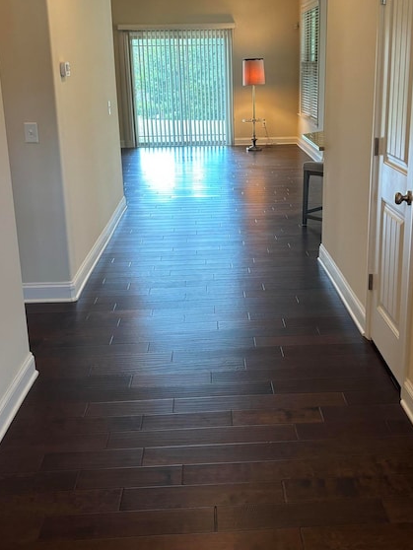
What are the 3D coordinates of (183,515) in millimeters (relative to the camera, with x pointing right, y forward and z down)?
(-76, 2098, 833)

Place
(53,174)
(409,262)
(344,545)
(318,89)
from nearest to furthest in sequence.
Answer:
(344,545) < (409,262) < (53,174) < (318,89)

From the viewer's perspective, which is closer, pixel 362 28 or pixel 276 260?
pixel 362 28

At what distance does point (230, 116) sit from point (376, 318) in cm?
817

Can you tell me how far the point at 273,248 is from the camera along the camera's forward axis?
486 centimetres

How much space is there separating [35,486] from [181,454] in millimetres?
559

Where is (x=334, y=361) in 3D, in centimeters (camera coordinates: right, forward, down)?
(67, 306, 45)

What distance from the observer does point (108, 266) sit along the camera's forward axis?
181 inches

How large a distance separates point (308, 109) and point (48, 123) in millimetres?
6634

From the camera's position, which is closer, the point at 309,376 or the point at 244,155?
the point at 309,376

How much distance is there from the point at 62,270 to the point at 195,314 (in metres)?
0.98

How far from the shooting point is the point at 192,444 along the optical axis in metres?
2.47

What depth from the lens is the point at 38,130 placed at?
11.9 feet

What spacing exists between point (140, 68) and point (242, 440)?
9.18m

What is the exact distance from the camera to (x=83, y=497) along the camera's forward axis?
221 cm

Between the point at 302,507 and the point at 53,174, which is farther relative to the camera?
the point at 53,174

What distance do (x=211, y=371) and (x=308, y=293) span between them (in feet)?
3.90

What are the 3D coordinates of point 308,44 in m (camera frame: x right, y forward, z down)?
(1.65, 9.11, -3.74)

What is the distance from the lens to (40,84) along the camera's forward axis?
3.51 meters

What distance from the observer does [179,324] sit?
3558 millimetres

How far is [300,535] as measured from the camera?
1982 millimetres

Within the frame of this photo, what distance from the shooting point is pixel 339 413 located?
8.60ft

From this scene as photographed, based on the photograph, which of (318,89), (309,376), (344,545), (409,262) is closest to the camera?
(344,545)
